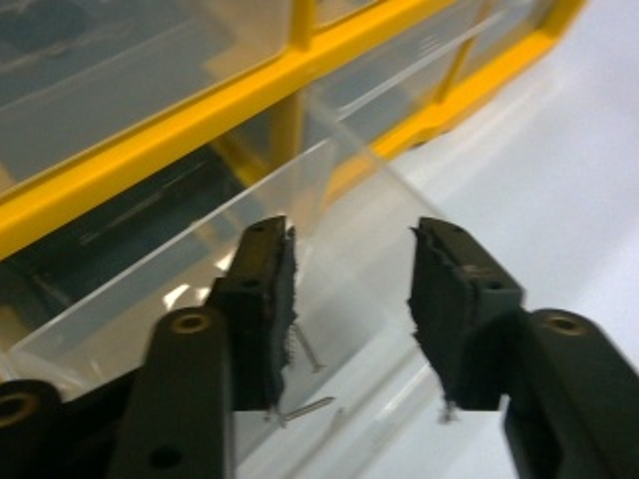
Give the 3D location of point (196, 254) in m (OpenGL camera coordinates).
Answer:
(-0.039, -0.005, -0.138)

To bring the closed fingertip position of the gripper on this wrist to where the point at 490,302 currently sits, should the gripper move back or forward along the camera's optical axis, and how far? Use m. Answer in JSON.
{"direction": "back", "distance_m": 0.040}

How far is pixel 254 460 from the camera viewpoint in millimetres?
189

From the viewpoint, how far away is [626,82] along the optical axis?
1.100 feet

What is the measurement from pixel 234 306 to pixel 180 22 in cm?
7.0

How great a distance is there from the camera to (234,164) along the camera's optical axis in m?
0.229

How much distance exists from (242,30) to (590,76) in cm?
32.3

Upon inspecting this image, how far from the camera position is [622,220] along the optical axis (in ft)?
0.902

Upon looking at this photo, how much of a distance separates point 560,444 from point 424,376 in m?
0.165

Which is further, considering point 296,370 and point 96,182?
point 296,370

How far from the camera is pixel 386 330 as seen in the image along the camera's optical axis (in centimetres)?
22.3

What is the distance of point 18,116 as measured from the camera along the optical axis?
90 millimetres

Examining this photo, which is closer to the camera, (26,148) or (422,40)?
(26,148)

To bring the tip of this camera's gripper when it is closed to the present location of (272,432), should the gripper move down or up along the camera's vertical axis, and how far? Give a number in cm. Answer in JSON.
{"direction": "down", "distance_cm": 7.9}

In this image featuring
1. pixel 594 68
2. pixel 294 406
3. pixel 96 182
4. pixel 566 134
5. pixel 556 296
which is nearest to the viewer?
pixel 96 182

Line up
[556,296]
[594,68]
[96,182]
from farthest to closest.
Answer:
[594,68] → [556,296] → [96,182]

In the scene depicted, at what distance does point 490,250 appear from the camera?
0.253 metres

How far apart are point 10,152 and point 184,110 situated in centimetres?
4.4

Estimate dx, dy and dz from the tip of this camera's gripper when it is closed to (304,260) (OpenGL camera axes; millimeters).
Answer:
(-16, -4, -121)

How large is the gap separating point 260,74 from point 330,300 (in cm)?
12.8

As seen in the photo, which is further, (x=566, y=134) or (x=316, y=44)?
(x=566, y=134)

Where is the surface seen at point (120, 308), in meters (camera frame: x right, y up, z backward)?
(-0.059, -0.020, -0.127)

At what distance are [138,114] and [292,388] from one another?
14.3 cm

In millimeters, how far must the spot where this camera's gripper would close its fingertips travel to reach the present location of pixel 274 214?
55

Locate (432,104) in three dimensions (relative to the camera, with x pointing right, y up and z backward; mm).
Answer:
(69, 82, -265)

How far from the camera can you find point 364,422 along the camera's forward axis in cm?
20.2

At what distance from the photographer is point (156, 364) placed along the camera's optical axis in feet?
0.204
